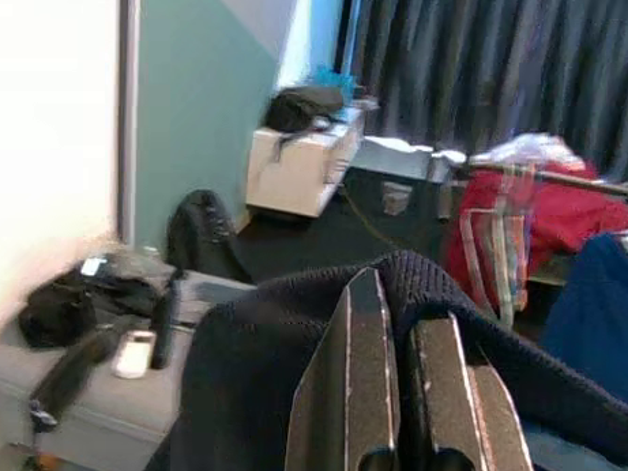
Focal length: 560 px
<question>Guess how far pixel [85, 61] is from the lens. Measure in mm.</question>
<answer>1144</answer>
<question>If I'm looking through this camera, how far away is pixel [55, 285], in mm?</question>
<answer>1011</answer>
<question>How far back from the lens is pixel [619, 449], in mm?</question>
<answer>98</answer>
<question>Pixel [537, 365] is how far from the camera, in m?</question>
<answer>0.094</answer>
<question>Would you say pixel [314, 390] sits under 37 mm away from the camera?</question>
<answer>no</answer>
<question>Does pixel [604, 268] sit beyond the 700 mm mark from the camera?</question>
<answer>yes</answer>
